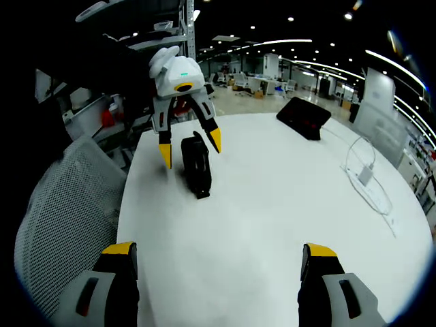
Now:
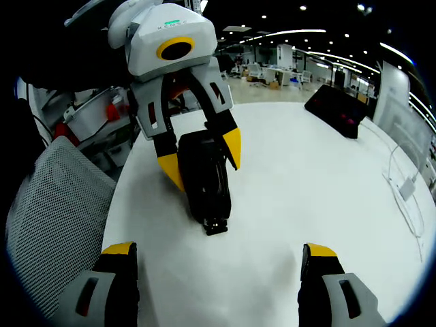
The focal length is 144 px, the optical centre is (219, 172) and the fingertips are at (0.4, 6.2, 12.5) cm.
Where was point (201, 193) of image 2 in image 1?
[194, 169]
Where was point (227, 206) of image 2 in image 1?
[209, 180]
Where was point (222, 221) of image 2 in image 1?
[206, 188]
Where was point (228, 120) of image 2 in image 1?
[212, 124]
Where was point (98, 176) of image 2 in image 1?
[113, 169]
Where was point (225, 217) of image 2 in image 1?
[208, 187]
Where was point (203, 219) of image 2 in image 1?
[194, 188]
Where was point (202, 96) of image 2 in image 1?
[197, 109]
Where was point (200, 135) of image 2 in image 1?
[192, 139]
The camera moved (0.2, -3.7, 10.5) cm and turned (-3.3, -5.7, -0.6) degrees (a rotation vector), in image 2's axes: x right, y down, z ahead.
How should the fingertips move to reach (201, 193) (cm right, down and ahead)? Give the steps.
Same point in image 1: (194, 169)
Lens distortion: small
With the camera's turn undone = (194, 169) rotated by (3.3, 5.7, 0.6) degrees = (209, 161)
Disparity in y = 161 - 193 = -32 px
Pixels from centre = 161 - 172 = -11 px
Depth = (focal length * move down - pixels from centre * move ahead) / disparity = (144 * (-3.7) - (-11) * 10.5) / (-32) = (-532.8 - (-115.5)) / (-32) = -417.3 / (-32) = 13.0 cm
Right of the camera = (x - centre x) * depth / focal length = (201 - 219) * 13.0 / 144 = -1.6 cm
Down from the camera = (y - centre y) * depth / focal length = (193 - 172) * 13.0 / 144 = 1.9 cm
From the fingertips = (right, down, depth) - fingertips = (-1.6, 1.9, 13.0) - (0.4, 6.2, 12.5) = (-2.0, -4.3, 0.5) cm
Between the fingers? no
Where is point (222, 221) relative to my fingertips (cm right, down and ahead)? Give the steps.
Same point in image 1: (206, 188)
Lens distortion: too large to triangulate
Depth ≈ 15.1 cm
Right of the camera ≈ 0.3 cm
Down from the camera ≈ 5.3 cm
From the fingertips = (right, down, depth) - fingertips = (0.3, 5.3, 15.1) - (0.4, 6.2, 12.5) = (-0.1, -0.9, 2.6) cm
Between the fingers? no
